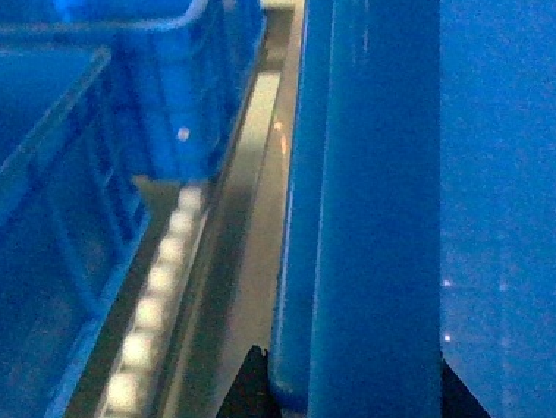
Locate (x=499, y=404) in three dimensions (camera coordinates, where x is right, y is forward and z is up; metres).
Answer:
(0.087, 0.228, -0.077)

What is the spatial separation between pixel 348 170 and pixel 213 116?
515 millimetres

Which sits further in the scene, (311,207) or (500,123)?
(500,123)

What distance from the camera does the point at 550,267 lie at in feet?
0.720

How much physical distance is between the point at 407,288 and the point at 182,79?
47.5 cm

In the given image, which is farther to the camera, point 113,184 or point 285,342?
point 113,184

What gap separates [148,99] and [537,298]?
1.321 ft

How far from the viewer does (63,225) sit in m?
0.398

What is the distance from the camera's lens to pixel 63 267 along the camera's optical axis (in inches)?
16.12

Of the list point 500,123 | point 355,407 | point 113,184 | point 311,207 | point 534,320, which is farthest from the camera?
point 113,184

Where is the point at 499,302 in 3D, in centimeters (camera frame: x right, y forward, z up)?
(8.9, 23.5, -3.8)

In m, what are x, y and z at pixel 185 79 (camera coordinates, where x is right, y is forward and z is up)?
(-0.079, 0.521, 0.111)

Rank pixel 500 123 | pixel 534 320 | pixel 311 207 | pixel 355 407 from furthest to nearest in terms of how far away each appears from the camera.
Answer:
pixel 500 123
pixel 534 320
pixel 311 207
pixel 355 407

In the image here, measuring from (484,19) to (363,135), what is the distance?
0.221 meters

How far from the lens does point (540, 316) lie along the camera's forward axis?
0.689 feet

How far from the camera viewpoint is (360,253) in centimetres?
7.4

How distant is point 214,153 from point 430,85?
51.8 cm

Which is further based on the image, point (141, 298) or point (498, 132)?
point (141, 298)

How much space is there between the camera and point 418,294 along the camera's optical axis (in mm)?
71

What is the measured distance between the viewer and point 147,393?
426 mm

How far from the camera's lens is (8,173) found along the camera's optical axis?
1.132 ft

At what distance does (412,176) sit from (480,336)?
18.7cm

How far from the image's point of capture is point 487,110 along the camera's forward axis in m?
0.270
